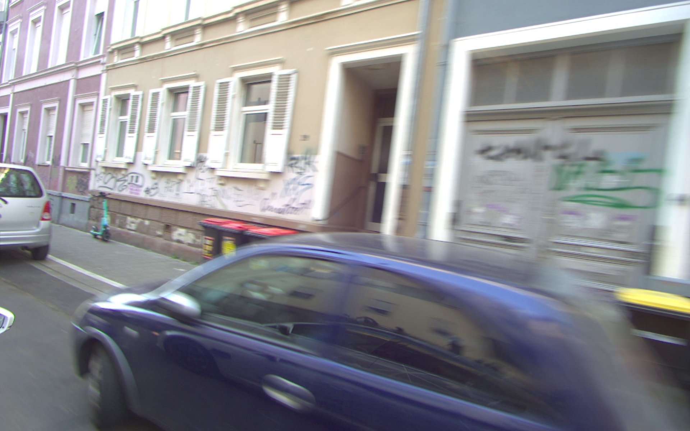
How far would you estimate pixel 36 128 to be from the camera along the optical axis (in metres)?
13.1

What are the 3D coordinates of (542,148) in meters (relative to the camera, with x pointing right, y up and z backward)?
(2.44, 0.93, -4.43)

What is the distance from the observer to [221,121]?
24.3 ft

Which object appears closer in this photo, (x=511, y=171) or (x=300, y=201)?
(x=511, y=171)

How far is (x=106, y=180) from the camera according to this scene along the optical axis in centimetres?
1015

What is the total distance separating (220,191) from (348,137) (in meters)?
2.97

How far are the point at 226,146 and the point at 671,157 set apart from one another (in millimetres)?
7005

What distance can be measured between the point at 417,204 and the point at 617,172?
7.64 ft

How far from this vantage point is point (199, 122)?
7.86 meters

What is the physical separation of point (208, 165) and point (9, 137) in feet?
44.1

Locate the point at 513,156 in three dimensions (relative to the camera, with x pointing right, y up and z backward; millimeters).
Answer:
(2159, 856, -4593)

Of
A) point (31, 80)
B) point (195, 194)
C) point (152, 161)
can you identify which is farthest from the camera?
point (31, 80)

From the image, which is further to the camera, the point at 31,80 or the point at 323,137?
the point at 31,80

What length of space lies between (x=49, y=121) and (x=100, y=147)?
4799mm

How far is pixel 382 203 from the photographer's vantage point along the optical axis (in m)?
8.20

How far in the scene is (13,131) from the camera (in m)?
14.4

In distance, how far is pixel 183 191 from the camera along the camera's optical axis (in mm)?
8121

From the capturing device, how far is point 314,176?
20.1ft

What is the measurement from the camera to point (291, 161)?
6.41 meters

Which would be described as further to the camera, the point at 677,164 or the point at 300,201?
the point at 300,201

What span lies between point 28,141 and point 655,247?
18397mm

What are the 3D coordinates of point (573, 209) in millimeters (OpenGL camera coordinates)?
(2706, 180, -4238)

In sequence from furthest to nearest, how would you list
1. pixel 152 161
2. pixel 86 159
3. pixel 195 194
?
1. pixel 86 159
2. pixel 152 161
3. pixel 195 194
